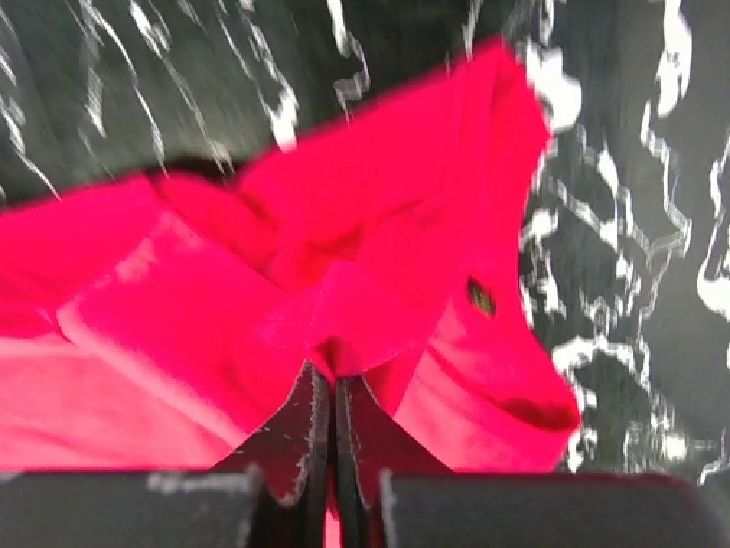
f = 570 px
Is the distance from the camera to the surface at column 36, row 180 greater than the distance to the surface at column 485, row 113? True or false?

true

Based on this photo, what's the distance between the surface at column 209, row 13 and the surface at column 489, row 208?

163 mm

Along the viewing direction, how far away is the surface at column 489, row 208?

282 mm

